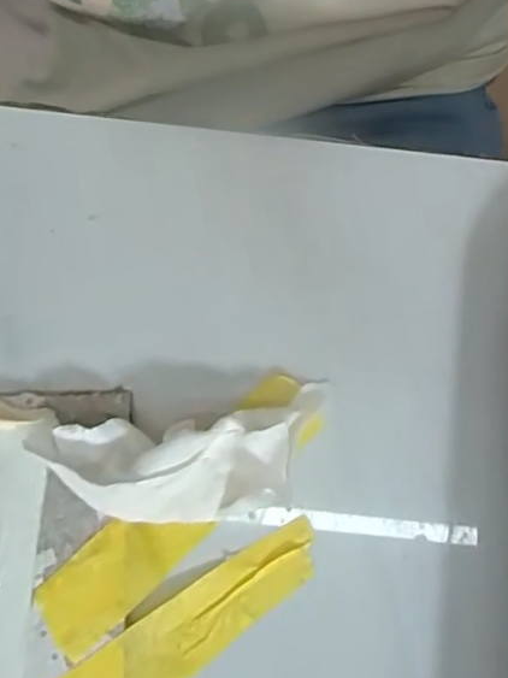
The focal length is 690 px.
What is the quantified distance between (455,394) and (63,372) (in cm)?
10.5

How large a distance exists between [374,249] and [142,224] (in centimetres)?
6.5

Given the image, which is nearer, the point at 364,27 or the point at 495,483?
the point at 495,483

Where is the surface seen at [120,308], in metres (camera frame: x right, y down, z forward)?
(-0.035, -0.009, 0.194)

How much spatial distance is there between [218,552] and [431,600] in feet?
0.18

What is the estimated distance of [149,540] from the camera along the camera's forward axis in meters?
0.19

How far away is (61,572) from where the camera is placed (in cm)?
18.7

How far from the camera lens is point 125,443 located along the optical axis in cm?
18.1

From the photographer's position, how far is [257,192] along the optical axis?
191 millimetres

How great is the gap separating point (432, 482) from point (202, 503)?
6.0 centimetres

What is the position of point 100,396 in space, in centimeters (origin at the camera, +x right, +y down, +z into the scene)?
(-4.0, 1.4, 19.2)

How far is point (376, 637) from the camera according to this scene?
18.5cm

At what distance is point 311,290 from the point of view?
0.620ft

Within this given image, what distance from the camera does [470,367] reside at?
185 mm

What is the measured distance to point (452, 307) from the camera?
0.611 feet

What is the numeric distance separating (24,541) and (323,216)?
111mm

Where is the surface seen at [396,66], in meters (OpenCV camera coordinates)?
(0.067, -0.129, 0.310)

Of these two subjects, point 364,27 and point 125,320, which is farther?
point 364,27

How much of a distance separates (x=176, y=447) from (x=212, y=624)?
1.90 inches

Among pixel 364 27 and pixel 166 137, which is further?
pixel 364 27

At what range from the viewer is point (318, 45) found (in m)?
0.28
